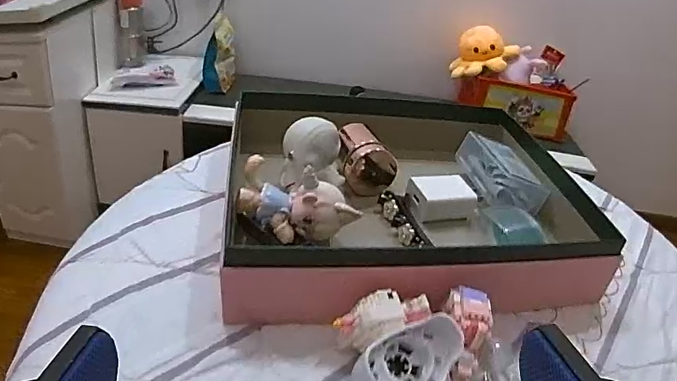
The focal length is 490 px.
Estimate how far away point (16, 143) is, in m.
1.145
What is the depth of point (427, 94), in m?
1.554
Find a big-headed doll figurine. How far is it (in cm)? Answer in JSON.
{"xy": [297, 209], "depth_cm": 32.9}
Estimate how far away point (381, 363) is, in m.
0.233
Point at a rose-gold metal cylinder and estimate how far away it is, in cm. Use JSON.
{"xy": [369, 162], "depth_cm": 40.3}
